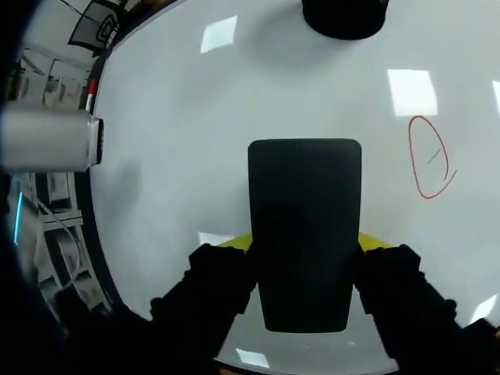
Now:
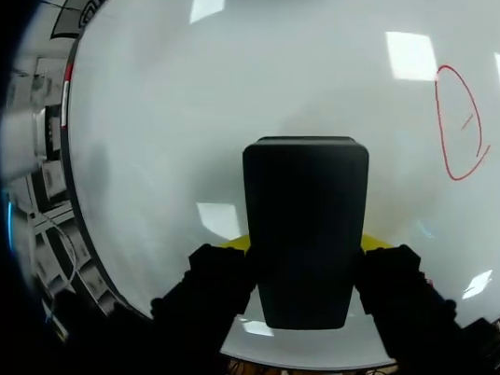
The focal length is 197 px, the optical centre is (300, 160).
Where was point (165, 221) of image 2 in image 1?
[198, 229]
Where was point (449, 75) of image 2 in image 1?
[420, 123]
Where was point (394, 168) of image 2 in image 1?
[378, 190]
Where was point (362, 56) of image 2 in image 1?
[357, 114]
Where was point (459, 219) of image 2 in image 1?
[433, 228]
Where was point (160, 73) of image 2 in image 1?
[206, 111]
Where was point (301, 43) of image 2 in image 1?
[317, 104]
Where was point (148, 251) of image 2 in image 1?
[173, 256]
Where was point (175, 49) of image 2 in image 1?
[220, 94]
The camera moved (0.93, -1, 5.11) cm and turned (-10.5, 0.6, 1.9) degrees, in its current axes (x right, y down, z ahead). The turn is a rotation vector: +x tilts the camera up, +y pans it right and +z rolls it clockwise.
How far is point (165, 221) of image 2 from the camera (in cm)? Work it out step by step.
Same point in image 1: (198, 229)
Lens distortion: too large to triangulate
Estimated depth ~ 13.0 cm
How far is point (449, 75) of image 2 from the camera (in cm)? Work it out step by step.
Same point in image 1: (420, 123)
Lens distortion: too large to triangulate
Estimated depth ~ 8.5 cm
